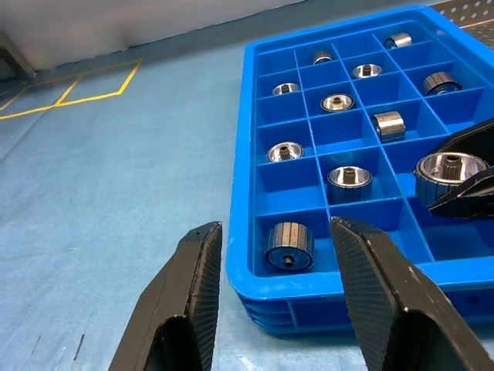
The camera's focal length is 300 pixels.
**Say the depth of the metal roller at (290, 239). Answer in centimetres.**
The metal roller at (290, 239) sits about 19.8 centimetres away.

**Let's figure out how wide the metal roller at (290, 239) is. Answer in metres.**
It's about 0.032 metres across.

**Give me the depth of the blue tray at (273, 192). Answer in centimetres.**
The camera is 28.0 centimetres from the blue tray at (273, 192).

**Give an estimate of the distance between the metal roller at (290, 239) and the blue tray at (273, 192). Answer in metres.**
Straight line: 0.087 metres.

